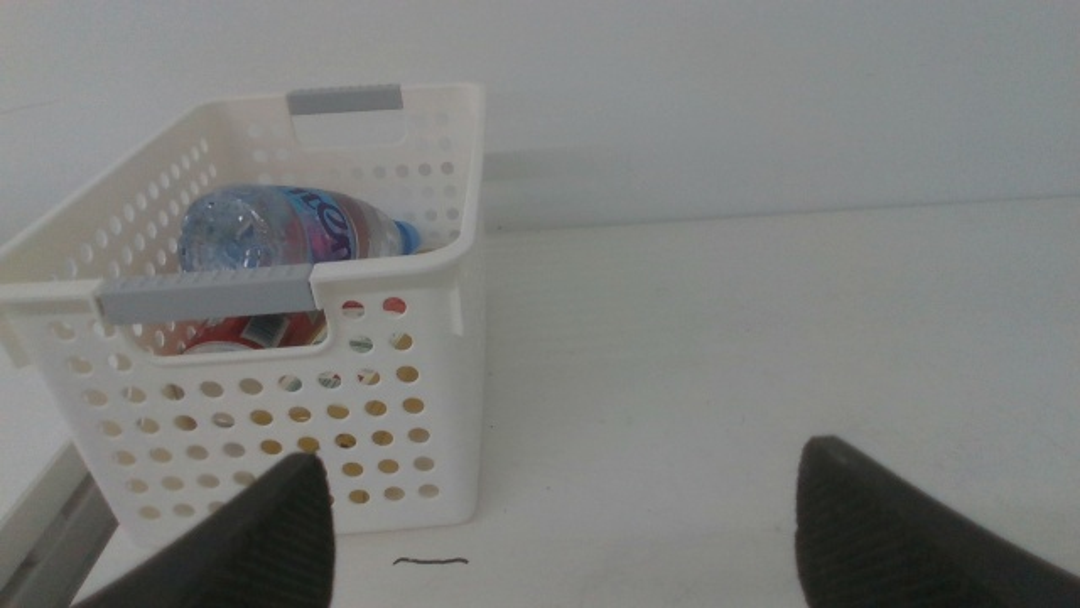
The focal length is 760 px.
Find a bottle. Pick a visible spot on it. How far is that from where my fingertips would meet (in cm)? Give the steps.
Where the fingertips would meet: pixel (572, 492), depth ≈ 11.9 cm
Bottle: pixel (257, 227), depth ≈ 38.0 cm
Forward = object depth - fingertip depth = 38.0 - 11.9 = 26.1 cm
Right of the fingertips ≈ -14.8 cm
Down from the fingertips ≈ -6.9 cm
Straight-line distance = √(forward² + right² + down²) = √(26.1² + (-14.8)² + (-6.9)²) = 30.8 cm
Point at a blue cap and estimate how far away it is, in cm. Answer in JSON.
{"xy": [410, 235], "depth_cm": 48.8}
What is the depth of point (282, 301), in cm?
26.1
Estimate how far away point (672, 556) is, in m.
0.33
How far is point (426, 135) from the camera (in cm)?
50.0
